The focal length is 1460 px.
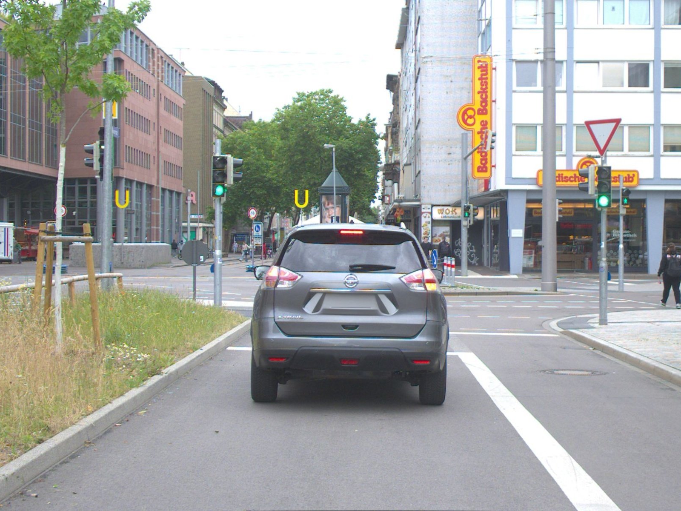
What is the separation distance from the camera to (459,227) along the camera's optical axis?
79483 mm

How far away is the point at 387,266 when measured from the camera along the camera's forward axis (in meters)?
13.4

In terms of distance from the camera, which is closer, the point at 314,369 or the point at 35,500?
the point at 35,500

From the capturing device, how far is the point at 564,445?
445 inches

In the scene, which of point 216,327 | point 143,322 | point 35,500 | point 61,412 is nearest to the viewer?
point 35,500

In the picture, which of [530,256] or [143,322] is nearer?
[143,322]

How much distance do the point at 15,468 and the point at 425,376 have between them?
4.35 meters

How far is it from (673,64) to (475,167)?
32.6 ft

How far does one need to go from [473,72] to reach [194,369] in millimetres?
64279

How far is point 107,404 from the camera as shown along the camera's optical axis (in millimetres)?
12047

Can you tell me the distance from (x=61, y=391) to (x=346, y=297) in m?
2.52

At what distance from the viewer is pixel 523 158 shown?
64.6 metres

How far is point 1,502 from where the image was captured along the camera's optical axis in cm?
814

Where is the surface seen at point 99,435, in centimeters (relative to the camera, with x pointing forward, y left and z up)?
(1093, 180, -134)

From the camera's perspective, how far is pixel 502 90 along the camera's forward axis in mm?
66767

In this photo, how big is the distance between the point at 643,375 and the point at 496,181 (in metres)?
52.7

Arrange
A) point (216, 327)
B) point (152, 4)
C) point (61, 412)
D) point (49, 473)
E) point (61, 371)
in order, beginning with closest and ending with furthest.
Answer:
point (49, 473)
point (61, 412)
point (61, 371)
point (152, 4)
point (216, 327)

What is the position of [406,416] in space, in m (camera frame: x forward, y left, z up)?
(12.83, -0.58, -1.40)

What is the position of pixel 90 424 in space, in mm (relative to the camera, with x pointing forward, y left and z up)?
(11119, 1902, -1279)

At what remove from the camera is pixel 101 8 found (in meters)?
15.8

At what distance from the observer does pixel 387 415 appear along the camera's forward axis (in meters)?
13.0

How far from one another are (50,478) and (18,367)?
290 centimetres

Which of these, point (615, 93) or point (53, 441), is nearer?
point (53, 441)
